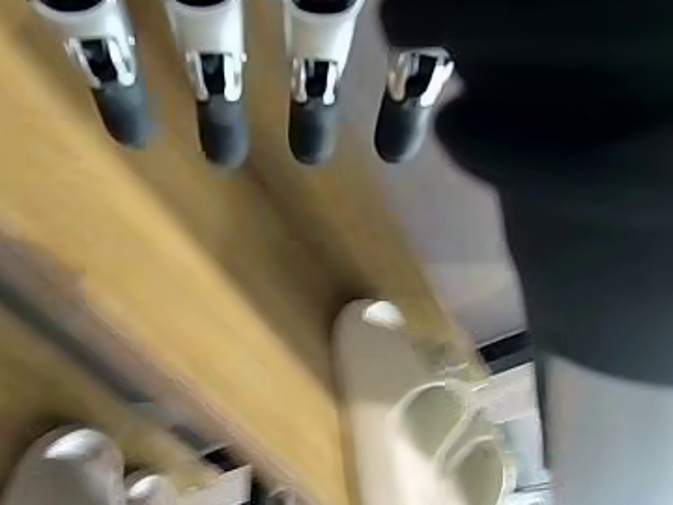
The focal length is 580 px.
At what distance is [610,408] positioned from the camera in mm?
88

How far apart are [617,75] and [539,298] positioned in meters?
0.032

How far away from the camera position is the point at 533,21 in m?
0.060

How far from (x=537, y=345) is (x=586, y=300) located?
15 mm

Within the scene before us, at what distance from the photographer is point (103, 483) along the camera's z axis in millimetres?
500

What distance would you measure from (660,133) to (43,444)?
1.929 ft

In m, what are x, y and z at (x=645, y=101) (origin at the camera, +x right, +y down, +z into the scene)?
(0.028, -0.013, 0.060)

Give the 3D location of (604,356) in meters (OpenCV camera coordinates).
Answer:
(0.036, 0.014, 0.082)

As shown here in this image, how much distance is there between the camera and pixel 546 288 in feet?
0.264

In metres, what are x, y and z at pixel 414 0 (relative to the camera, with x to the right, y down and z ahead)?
(0.007, -0.025, 0.065)

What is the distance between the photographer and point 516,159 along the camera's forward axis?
7.0cm

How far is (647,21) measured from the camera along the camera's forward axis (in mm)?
55

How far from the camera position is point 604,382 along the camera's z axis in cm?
8.5

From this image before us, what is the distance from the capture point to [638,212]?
0.216ft

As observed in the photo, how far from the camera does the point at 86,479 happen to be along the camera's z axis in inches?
19.51
